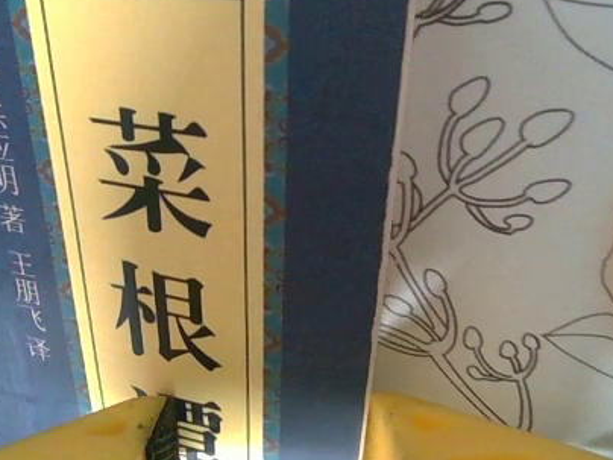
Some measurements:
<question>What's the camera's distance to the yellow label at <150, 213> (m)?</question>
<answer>0.075 m</answer>
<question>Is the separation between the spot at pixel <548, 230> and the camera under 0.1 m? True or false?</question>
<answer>true</answer>
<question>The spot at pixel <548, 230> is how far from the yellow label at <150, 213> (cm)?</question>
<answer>5.1 cm</answer>
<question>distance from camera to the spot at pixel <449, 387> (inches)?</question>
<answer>3.7 in</answer>
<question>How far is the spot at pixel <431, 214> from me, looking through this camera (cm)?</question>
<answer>8.1 cm</answer>
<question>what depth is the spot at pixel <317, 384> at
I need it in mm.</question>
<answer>82 mm</answer>
